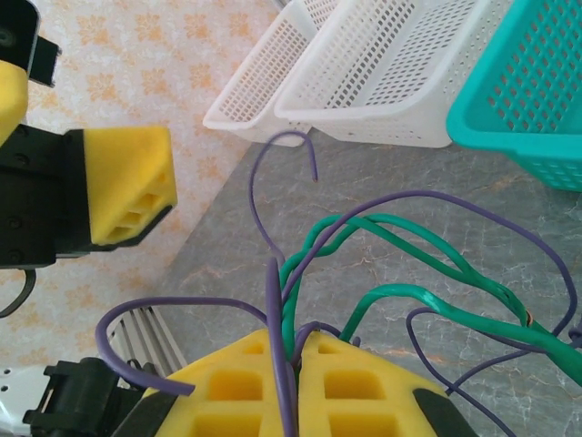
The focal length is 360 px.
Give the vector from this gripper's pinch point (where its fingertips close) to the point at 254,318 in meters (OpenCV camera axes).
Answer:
(-0.052, 0.097, 0.363)

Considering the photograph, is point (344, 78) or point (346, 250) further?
point (344, 78)

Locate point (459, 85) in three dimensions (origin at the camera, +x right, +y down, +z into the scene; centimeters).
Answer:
(14.7, -11.6, 31.3)

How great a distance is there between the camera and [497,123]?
0.269 metres

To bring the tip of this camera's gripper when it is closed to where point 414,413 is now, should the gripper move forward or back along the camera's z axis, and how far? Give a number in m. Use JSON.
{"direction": "back", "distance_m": 0.036}

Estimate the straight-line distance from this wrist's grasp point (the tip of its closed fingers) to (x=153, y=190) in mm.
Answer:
99

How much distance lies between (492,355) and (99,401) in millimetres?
413

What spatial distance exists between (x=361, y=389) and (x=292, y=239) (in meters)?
0.418

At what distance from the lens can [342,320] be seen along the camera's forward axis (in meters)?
0.362

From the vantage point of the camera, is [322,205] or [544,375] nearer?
[544,375]

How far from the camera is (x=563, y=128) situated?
296mm

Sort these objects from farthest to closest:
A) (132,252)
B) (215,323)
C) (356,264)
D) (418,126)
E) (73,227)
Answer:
(132,252) > (215,323) > (356,264) > (418,126) > (73,227)

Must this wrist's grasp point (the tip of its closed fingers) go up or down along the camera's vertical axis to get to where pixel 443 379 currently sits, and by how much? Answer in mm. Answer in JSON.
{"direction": "down", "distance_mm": 89}

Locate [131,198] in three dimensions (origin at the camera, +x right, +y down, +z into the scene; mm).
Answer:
(-71, -7, 154)

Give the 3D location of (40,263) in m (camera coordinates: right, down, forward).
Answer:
(-0.115, 0.022, 0.159)

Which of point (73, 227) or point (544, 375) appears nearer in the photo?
point (73, 227)

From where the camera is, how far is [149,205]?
162mm

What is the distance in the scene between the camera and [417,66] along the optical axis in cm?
49.2

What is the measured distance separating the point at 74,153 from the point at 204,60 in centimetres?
62.5

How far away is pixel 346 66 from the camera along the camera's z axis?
1.735 ft

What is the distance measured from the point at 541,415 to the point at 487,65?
0.790 ft

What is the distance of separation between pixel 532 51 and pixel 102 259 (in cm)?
73.5

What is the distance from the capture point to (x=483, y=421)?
23.9 cm

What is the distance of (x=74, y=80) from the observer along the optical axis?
0.613m

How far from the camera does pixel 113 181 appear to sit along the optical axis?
0.525 feet

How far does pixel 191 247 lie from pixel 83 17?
441 mm

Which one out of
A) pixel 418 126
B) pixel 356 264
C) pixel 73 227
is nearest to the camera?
pixel 73 227
